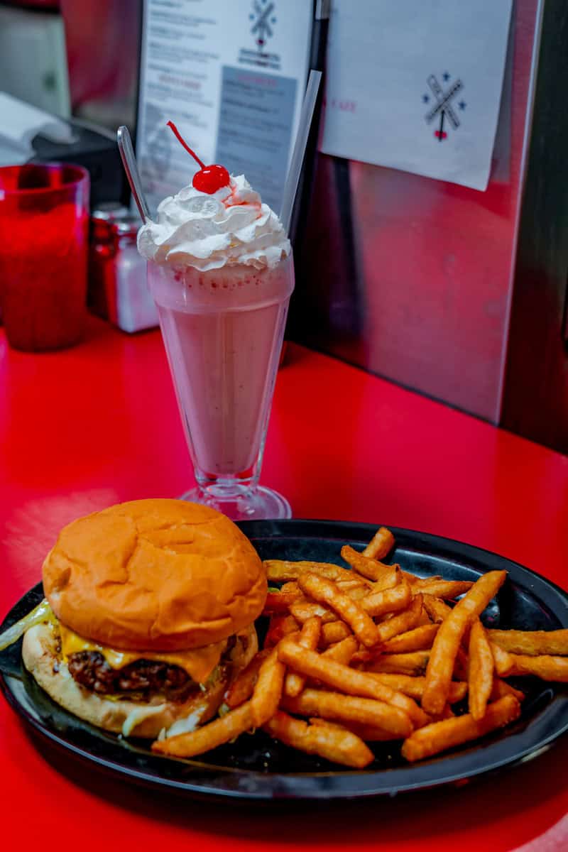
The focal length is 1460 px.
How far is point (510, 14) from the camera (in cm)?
99.7
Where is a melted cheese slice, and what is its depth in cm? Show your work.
Position in the image: (120, 659)
Edge pixels: (62, 644), (217, 663)
Apparent size = √((217 - 62)² + (663 - 644)²) = 156 px
True size ≈ 8.1 cm
Depth = focal length × true size / apparent size = 1460 × 8.1 / 156 = 75.8 cm
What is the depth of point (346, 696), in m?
0.745
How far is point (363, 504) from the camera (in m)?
1.011
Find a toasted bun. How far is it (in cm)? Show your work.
Position in the image: (121, 710)
Edge pixels: (25, 667), (218, 706)
Apparent size = √((218 - 25)² + (706 - 667)²) = 197 px
True size ≈ 10.2 cm
Depth = focal length × true size / apparent size = 1460 × 10.2 / 197 = 75.6 cm
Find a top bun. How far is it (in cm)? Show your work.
Position in the image: (154, 576)
Edge pixels: (43, 574), (265, 579)
Apparent size = √((265 - 43)² + (579 - 574)²) = 222 px
True size ≈ 11.7 cm
Depth = focal length × true size / apparent size = 1460 × 11.7 / 222 = 76.9 cm
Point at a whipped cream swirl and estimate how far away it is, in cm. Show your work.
Position in the image: (214, 229)
Edge pixels: (138, 233), (282, 227)
Apparent size = √((282 - 138)² + (233 - 227)²) = 144 px
True size ≈ 8.9 cm
Depth = focal length × true size / apparent size = 1460 × 8.9 / 144 = 90.2 cm
